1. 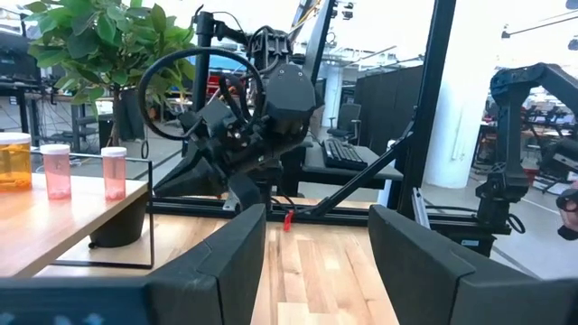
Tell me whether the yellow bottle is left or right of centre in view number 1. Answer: left
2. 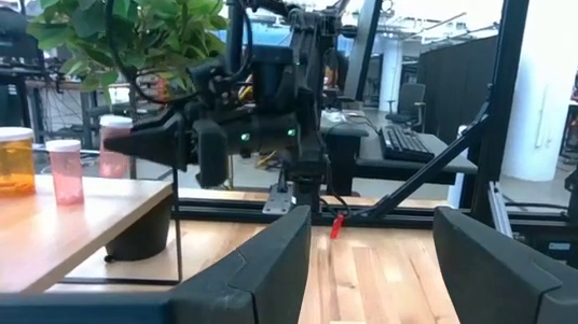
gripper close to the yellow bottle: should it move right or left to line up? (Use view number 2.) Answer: left
